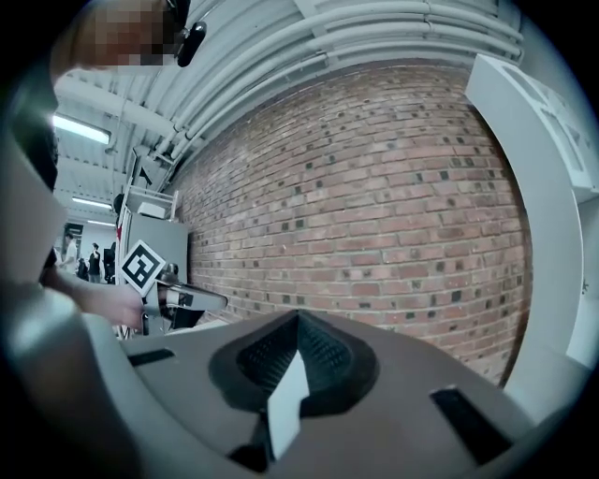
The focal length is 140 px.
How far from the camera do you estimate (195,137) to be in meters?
1.094

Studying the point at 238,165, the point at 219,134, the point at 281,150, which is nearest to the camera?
the point at 281,150

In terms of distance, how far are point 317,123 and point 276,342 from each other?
37.10 inches

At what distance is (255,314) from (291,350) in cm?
74.7

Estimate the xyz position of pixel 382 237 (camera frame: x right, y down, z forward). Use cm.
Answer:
(30.2, -1.1, 49.1)

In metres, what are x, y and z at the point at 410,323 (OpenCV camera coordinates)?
(0.406, 0.312, 0.406)

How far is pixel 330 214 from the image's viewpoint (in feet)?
1.930

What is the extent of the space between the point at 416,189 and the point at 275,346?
65.0cm

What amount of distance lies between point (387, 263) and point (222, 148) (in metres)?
1.569

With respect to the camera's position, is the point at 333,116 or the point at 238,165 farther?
the point at 238,165

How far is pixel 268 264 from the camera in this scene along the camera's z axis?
0.705 m

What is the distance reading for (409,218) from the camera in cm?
45.3

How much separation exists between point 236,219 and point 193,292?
73.5 centimetres

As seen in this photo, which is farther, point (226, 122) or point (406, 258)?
point (226, 122)

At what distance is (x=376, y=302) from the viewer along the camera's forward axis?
18.61 inches

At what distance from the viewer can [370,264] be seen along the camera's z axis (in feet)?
1.644

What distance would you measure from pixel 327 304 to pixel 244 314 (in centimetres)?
51.7

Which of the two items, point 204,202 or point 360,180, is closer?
point 360,180

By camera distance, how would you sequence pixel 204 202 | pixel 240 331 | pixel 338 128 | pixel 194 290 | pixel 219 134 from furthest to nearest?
pixel 219 134 > pixel 204 202 > pixel 338 128 > pixel 194 290 > pixel 240 331

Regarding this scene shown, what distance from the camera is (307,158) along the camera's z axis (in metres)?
0.669

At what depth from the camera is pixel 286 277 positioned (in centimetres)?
65.0

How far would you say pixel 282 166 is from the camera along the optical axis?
0.733 meters

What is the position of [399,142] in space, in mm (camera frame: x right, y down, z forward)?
(430, -434, 479)
